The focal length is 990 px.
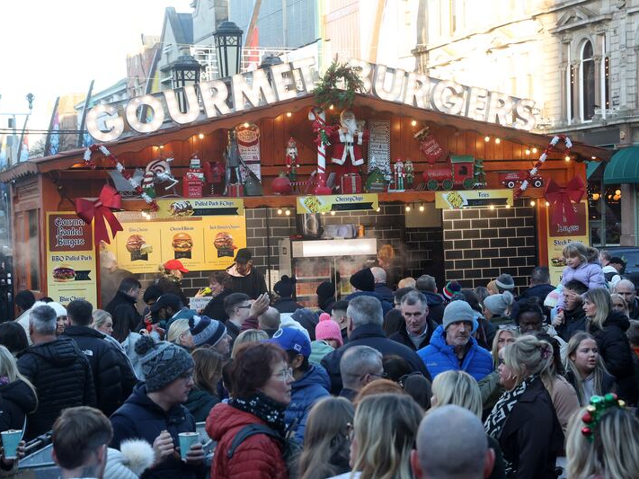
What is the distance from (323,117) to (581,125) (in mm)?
18342

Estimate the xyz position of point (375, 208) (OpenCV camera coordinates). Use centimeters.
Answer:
(97, -55, 1722)

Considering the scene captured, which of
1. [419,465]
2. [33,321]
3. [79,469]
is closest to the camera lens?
[419,465]

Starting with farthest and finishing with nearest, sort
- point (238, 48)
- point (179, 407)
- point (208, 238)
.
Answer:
point (238, 48) > point (208, 238) > point (179, 407)

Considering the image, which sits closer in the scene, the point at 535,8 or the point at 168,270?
the point at 168,270

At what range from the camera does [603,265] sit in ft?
47.4

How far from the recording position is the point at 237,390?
16.3 ft

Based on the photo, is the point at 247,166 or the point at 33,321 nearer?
the point at 33,321

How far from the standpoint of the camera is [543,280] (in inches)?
504

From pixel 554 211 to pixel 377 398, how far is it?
1518cm

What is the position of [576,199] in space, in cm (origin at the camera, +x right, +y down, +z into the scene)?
(469, -74, 1802)

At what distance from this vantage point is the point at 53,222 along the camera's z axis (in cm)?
1580

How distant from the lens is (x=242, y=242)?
18.7m

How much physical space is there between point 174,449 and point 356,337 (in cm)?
245

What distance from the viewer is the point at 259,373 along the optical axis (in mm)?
4953

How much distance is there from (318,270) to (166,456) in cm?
1360

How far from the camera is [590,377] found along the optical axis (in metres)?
7.15

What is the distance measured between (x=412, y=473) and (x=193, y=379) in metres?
2.93

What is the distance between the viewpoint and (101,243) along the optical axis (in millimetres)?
17151

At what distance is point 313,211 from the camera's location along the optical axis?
1683 cm

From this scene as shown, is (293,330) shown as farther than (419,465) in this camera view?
Yes

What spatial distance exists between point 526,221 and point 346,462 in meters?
15.3

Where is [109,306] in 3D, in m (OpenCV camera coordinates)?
(-2.70, 0.86, 12.65)
